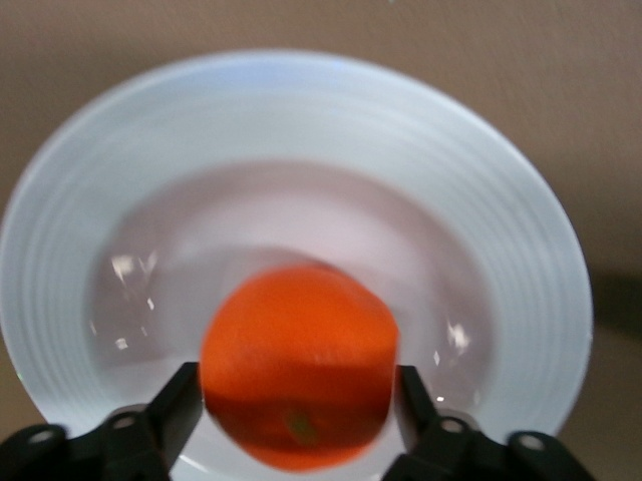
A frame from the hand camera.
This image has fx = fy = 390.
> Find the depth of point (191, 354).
0.176 metres
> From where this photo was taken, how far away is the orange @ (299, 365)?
0.132 metres
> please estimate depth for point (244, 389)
0.134 metres
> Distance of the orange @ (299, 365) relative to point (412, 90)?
0.094 metres
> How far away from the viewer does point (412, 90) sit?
0.112 metres
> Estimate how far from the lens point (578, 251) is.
0.127 metres
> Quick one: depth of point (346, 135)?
0.122 metres
